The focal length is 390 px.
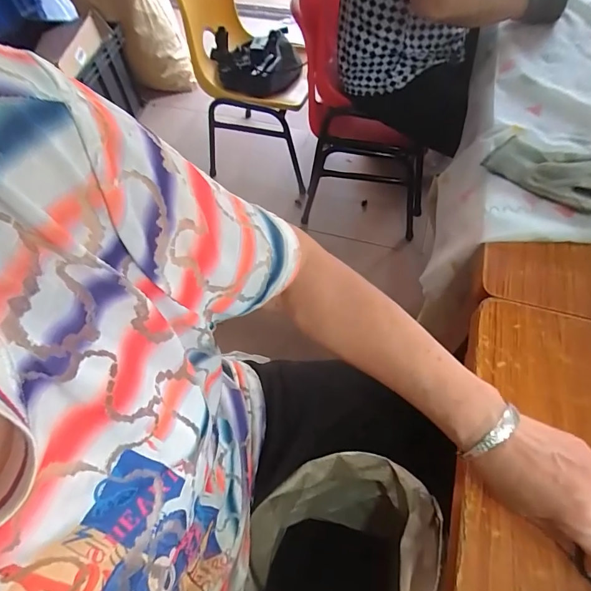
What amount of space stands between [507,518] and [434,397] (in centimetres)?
13.1

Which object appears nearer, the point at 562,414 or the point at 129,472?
the point at 129,472

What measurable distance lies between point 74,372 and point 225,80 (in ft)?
3.890

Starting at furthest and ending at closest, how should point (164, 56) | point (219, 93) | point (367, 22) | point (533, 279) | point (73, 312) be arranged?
point (164, 56), point (219, 93), point (367, 22), point (533, 279), point (73, 312)

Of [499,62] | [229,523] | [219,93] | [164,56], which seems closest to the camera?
[229,523]

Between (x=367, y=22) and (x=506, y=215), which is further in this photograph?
(x=367, y=22)

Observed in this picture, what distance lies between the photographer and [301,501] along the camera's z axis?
0.553 meters

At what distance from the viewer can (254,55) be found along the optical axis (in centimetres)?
117.3

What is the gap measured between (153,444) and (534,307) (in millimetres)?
427

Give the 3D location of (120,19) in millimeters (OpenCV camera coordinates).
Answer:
(-626, -987, 1392)

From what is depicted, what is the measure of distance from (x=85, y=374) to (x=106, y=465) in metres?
0.059

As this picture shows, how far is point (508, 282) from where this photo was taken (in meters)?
0.468

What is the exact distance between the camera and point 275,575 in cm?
74.3

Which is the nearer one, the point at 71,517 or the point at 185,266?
the point at 71,517

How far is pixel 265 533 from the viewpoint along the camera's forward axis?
50.6cm

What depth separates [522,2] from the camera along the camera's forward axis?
0.709 metres

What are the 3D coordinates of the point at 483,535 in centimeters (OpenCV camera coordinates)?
(16.3, 20.9, 34.4)

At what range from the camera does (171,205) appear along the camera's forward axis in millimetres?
233

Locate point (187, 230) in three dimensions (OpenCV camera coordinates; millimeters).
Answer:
(-68, -40, 245)

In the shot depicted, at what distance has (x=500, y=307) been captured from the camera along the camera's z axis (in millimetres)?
455

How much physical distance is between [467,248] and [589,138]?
27.4 cm

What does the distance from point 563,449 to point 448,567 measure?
0.692ft

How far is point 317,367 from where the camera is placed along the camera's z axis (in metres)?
0.529
